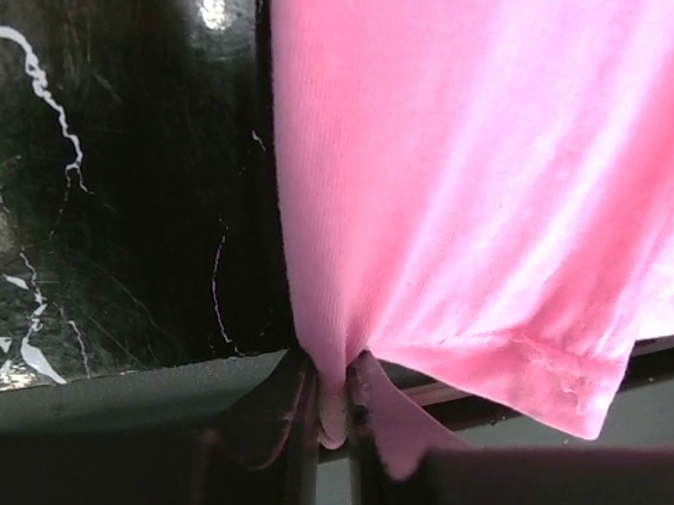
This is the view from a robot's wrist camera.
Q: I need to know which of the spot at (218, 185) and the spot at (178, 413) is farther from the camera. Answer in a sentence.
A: Comparing the spot at (178, 413) and the spot at (218, 185), the more distant object is the spot at (178, 413).
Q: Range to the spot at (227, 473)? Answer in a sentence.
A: Looking through the camera, the spot at (227, 473) is about 4.9 cm away.
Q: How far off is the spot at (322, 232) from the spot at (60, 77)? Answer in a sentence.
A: A string stretched from the spot at (60, 77) to the spot at (322, 232) would measure 5.3 cm.
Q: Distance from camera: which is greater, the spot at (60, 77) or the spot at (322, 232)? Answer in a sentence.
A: Of the spot at (60, 77) and the spot at (322, 232), the one farther from the camera is the spot at (322, 232).
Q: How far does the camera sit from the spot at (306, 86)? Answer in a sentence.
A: The spot at (306, 86) is at a depth of 9.8 cm.
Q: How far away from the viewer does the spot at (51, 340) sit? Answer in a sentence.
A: In this image, the depth of the spot at (51, 340) is roughly 10.5 cm.
